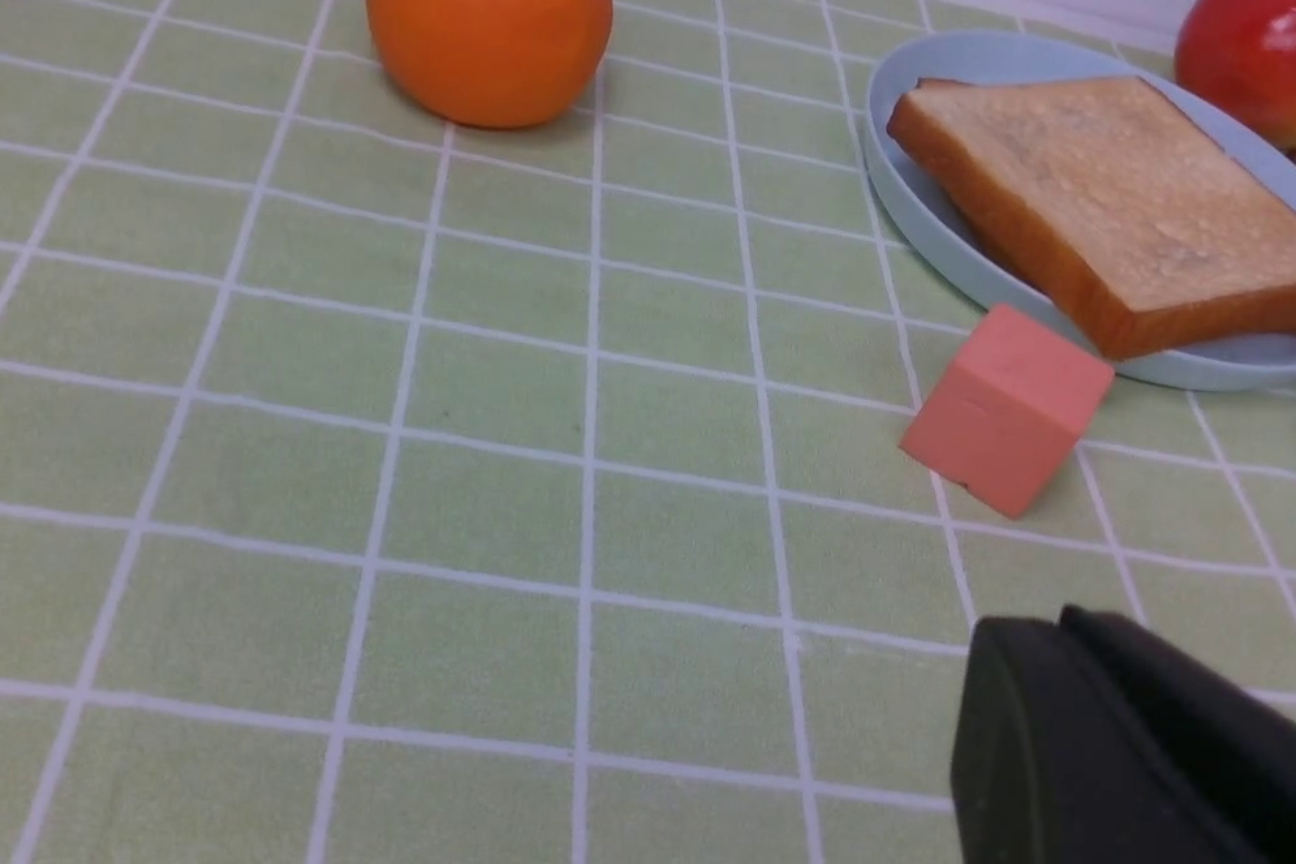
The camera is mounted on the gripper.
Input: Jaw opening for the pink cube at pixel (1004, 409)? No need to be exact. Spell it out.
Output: thirty-six millimetres
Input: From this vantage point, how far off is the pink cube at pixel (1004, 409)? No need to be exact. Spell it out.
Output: two hundred ninety millimetres
